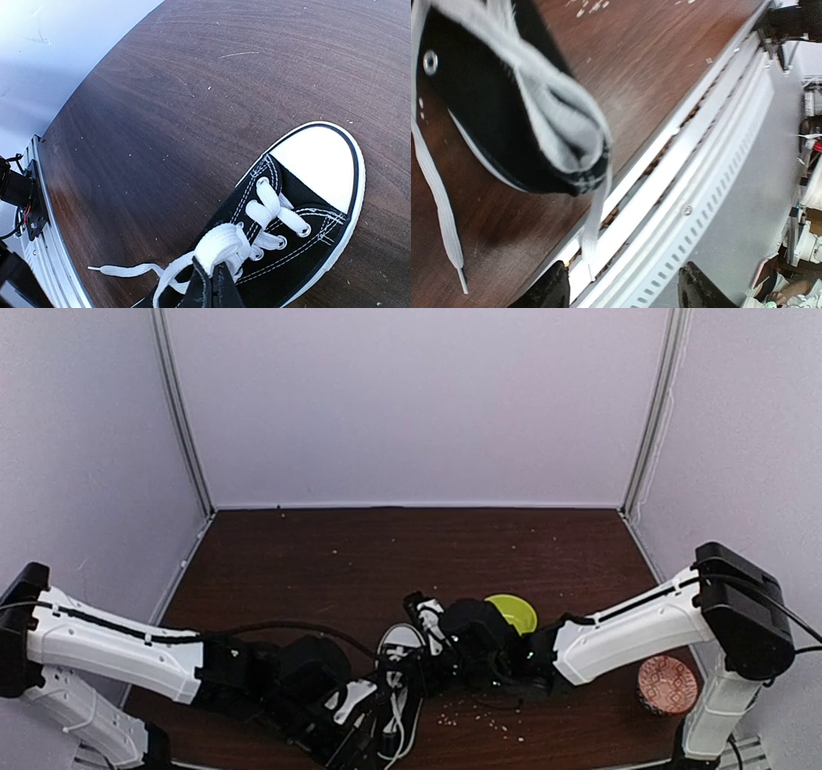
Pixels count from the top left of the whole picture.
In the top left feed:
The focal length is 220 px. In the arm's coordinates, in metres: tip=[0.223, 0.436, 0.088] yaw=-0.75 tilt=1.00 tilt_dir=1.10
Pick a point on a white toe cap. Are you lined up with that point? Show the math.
White toe cap: pixel (321, 161)
Going straight down, the gripper lands at: (239, 268)
Gap right in the picture ≈ 0.064 m
Gap up in the picture ≈ 0.061 m
Picture right, in the arm's axes = (cos(yaw), sin(yaw)) = (cos(-0.75), sin(-0.75)) = (0.732, -0.682)
Picture up, in the arm's axes = (-sin(yaw), cos(yaw)) = (0.682, 0.732)
Move = gap right × picture right + gap up × picture up = 0.064 × (0.732, -0.682) + 0.061 × (0.682, 0.732) = (0.088, 0.001) m
New position = tip + move = (0.223, 0.436) + (0.088, 0.001) = (0.311, 0.437) m
Length of the move = √(0.088² + 0.001²) = 0.088 m
Lined up (within 0.02 m)? 0.088 ≥ 0.02, so no
